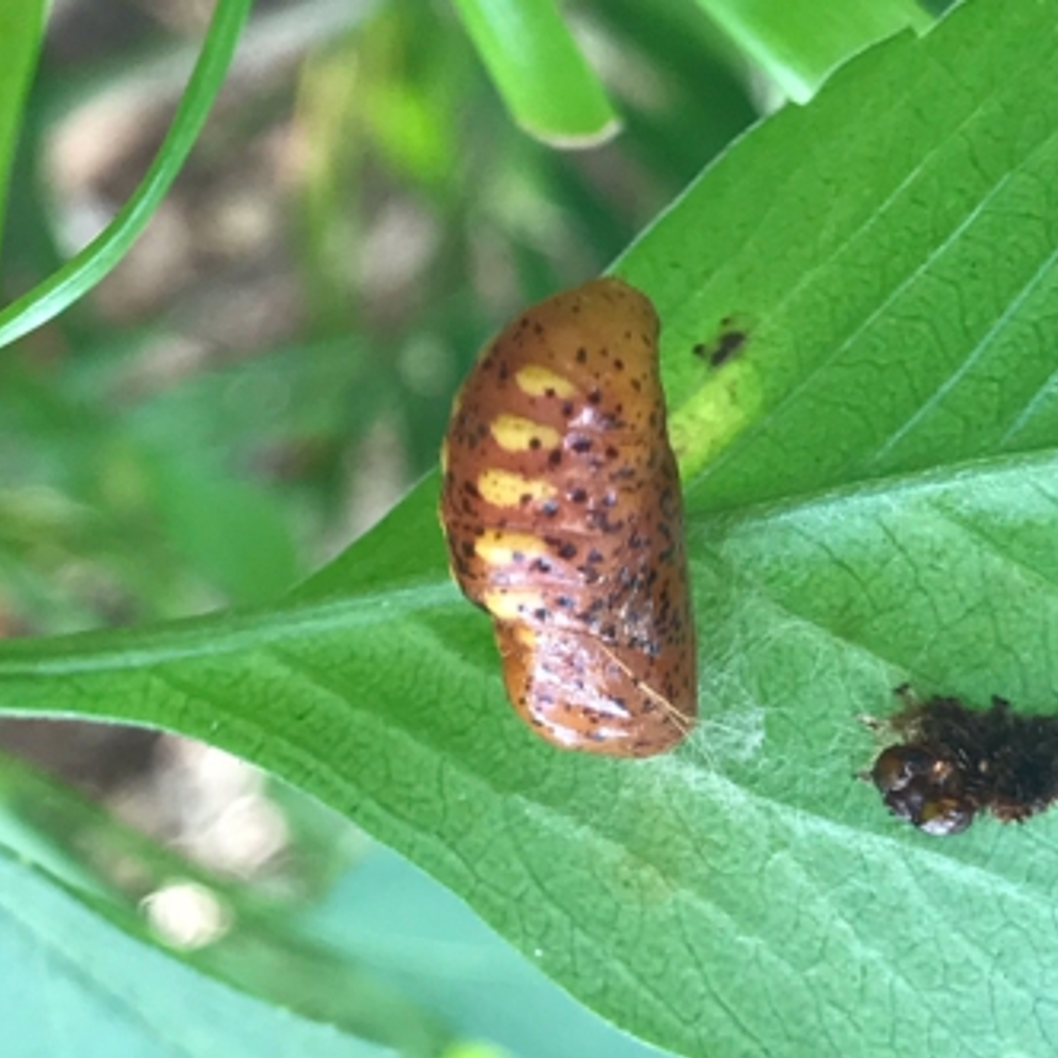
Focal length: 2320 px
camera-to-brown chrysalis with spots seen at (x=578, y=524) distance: 7 cm
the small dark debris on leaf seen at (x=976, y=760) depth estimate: 7 cm
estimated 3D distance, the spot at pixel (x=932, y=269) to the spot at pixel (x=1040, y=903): 2 cm
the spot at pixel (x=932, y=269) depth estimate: 7 cm
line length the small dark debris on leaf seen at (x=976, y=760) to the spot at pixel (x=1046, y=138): 2 cm
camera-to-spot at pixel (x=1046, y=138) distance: 7 cm
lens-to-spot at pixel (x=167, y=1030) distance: 9 cm
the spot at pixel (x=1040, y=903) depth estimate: 7 cm
